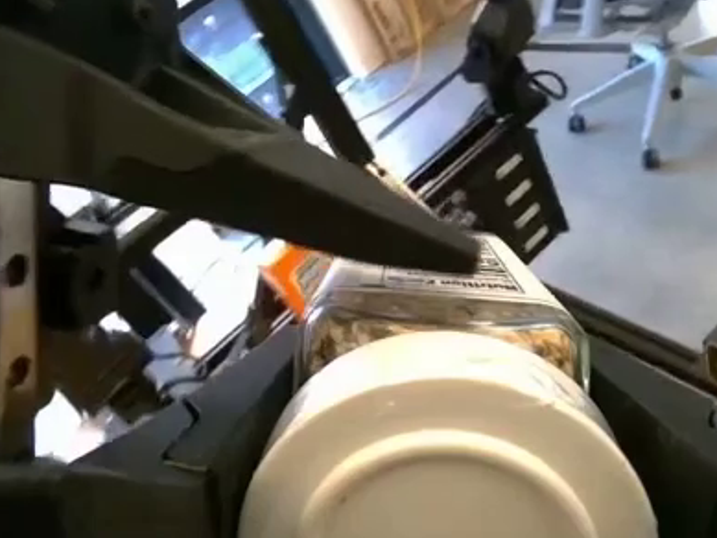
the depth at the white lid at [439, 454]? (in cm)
~6.2 centimeters
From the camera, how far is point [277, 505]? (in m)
~0.065 meters
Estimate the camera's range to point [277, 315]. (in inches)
~27.6 inches
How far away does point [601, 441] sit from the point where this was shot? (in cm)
~6.3 centimeters
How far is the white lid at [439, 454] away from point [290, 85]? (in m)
~0.606 meters
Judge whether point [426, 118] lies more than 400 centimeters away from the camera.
No
